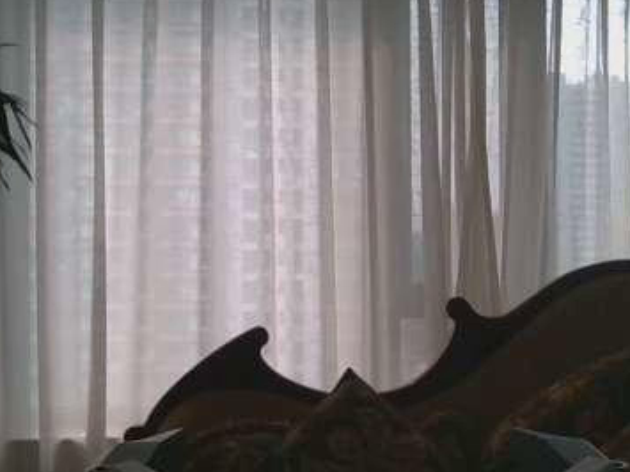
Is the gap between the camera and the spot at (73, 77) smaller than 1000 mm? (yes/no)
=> no
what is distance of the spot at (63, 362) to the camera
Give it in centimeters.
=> Around 231.0 cm.
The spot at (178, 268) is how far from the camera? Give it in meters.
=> Approximately 2.373 m.
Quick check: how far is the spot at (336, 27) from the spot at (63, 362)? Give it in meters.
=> I get 1.488 m.
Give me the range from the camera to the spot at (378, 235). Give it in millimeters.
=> I'd estimate 2456 mm.
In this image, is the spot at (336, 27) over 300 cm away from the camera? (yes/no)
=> no
